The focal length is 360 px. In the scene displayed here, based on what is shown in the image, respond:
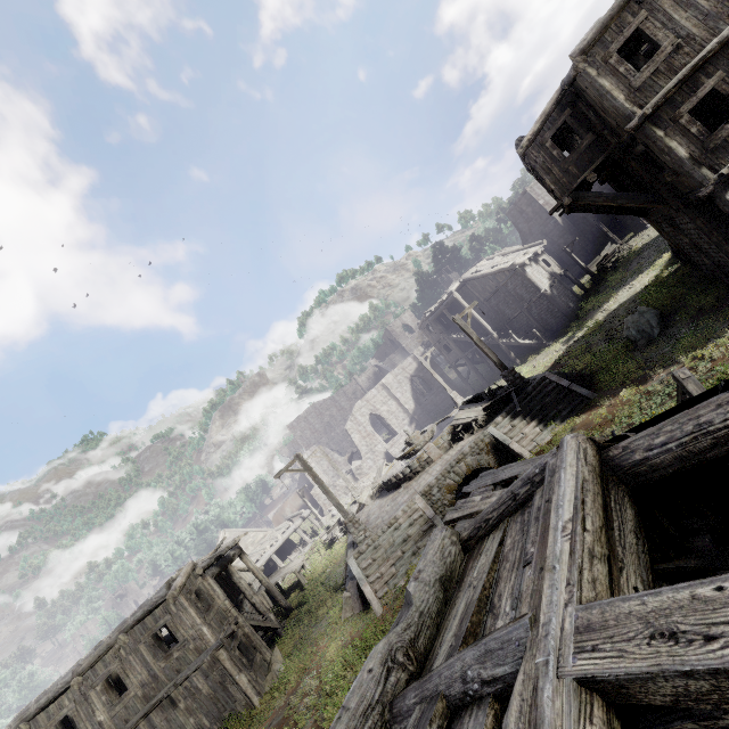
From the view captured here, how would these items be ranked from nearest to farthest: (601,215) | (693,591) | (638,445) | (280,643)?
(693,591), (638,445), (280,643), (601,215)

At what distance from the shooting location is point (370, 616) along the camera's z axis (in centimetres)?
1310

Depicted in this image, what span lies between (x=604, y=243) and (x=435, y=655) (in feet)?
149

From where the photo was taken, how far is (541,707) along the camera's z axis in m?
1.74

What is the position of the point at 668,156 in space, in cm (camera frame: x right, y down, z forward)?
(899, -615, 1079)

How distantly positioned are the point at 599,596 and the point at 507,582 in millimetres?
1191

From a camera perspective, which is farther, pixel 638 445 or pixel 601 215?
pixel 601 215

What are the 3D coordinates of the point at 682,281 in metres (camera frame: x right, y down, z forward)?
(16.32, -4.23, 18.69)

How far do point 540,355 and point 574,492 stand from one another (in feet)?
96.9

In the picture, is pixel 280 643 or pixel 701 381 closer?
pixel 701 381

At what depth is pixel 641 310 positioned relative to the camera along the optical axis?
16391 millimetres

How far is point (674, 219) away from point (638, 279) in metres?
12.0

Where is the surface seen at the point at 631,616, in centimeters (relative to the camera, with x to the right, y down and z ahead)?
(132, 125, 181)

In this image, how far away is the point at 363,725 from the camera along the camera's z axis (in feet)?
9.78

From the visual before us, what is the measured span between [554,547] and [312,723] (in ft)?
39.2

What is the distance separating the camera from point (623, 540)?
2914mm

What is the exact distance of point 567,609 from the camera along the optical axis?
2111 millimetres

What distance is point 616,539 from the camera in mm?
2924

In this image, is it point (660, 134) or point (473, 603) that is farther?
point (660, 134)

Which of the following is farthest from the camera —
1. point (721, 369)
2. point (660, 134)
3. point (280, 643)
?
point (280, 643)

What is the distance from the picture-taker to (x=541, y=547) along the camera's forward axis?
109 inches

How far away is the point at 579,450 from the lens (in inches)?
143

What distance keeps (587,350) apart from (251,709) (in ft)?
76.8
